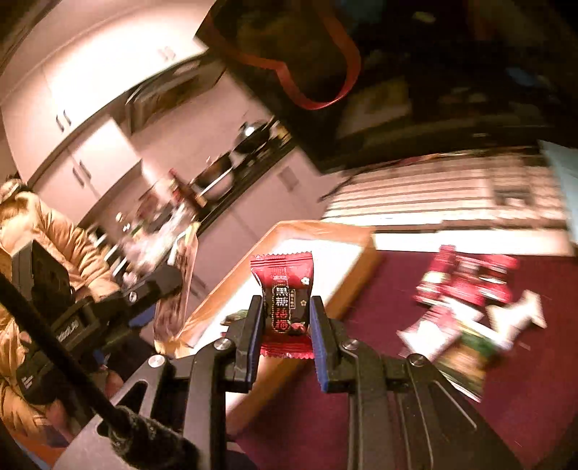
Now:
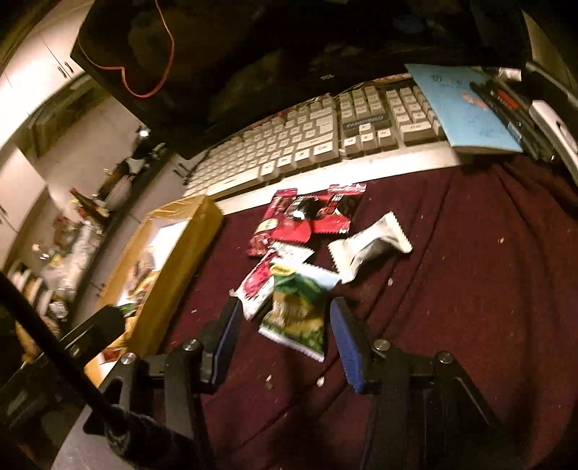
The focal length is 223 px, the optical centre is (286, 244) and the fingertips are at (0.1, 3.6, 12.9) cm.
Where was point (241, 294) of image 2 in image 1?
[412, 337]
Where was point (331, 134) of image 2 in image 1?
[485, 200]
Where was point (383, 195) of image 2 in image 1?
[526, 272]
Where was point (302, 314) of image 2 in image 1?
[475, 366]
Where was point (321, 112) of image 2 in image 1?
[472, 173]
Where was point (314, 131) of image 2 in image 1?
[468, 191]
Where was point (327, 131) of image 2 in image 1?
[481, 196]
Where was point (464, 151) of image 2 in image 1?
out of view
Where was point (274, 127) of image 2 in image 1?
[426, 173]
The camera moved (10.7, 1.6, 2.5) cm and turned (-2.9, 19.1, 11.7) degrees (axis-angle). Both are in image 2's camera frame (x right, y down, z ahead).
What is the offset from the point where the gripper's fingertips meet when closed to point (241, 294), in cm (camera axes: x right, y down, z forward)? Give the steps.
Match in image 1: (412, 337)
Lens distortion: too large to triangulate
Depth ≈ 17.7 cm
Right of the camera ≈ -3.7 cm
Down from the camera ≈ 4.1 cm
Offset = (right, down, depth) - fingertips = (-3.7, 4.1, 17.7) - (0.1, 3.6, 12.9) = (-3.8, 0.5, 4.8) cm
Would the fingertips close on that exact spot? no
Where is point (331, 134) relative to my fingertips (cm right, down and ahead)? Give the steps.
Match in image 1: (485, 200)
Lens distortion: too large to triangulate
Depth ≈ 22.4 cm
Right of the camera ≈ 5.0 cm
Down from the camera ≈ -12.3 cm
Offset = (right, down, depth) - fingertips = (5.0, -12.3, 22.4) - (0.1, 3.6, 12.9) = (4.9, -15.9, 9.5) cm
Would the fingertips close on that exact spot? no
